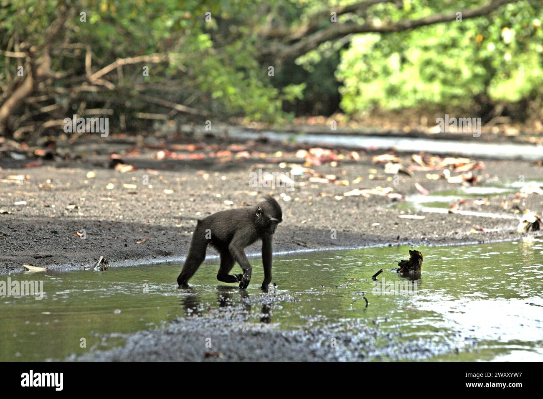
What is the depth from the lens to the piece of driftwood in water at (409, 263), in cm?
1275.0
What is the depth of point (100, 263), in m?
12.969
